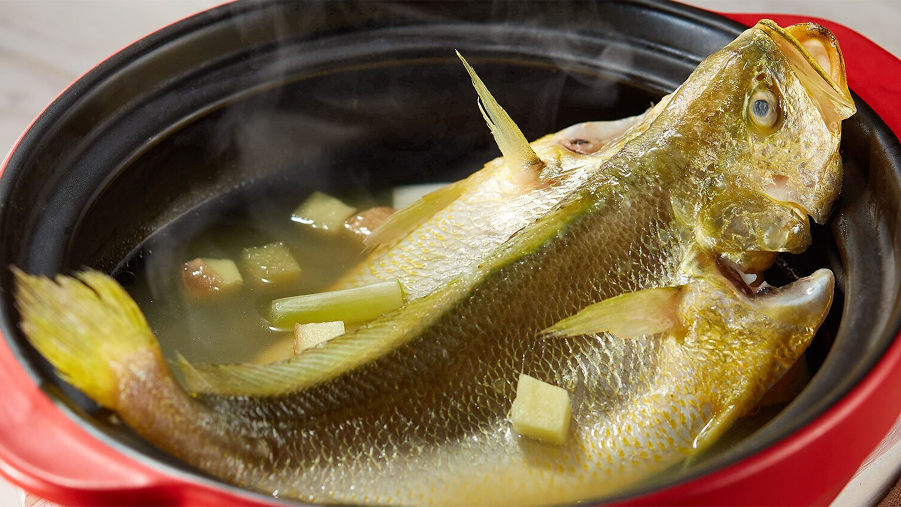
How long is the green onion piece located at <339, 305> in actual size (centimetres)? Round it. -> 4 cm
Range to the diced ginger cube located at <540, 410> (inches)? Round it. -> 14 in
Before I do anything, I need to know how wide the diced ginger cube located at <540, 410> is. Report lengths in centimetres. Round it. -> 2 cm
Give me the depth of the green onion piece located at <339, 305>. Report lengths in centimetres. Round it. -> 42 cm
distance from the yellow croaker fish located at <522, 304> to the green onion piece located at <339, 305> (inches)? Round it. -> 3 in
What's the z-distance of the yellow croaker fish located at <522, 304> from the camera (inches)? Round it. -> 14 in
